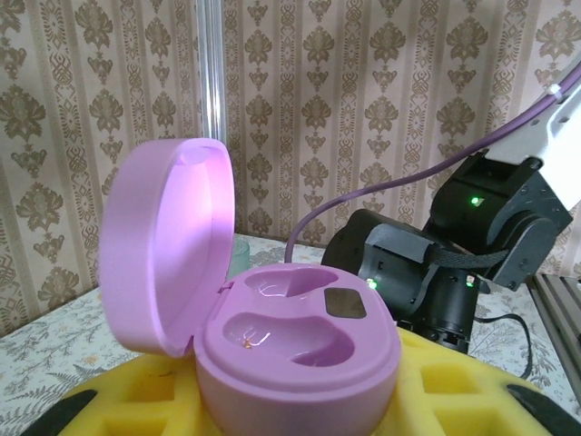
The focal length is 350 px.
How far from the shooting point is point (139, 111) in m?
0.674

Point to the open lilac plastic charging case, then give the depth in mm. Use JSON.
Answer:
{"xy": [300, 350], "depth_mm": 68}

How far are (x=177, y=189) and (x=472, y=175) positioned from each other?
260 mm

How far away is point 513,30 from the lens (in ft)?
1.990

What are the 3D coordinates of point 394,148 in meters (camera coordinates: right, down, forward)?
(0.209, -0.145, 0.734)

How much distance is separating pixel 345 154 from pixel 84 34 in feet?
1.704

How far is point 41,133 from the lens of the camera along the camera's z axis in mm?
514

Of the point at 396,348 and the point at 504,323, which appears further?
the point at 504,323

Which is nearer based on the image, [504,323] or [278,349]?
[278,349]

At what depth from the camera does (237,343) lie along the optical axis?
0.217ft

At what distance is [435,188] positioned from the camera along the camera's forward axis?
0.725 m

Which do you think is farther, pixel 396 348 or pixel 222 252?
pixel 222 252

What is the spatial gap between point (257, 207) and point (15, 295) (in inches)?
20.56

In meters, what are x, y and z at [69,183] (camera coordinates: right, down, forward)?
(-0.360, -0.056, 0.563)

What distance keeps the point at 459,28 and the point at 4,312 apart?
0.867 meters

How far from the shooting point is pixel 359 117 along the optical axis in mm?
743

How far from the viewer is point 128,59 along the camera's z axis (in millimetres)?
634

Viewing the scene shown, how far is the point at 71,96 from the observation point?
21.51 inches
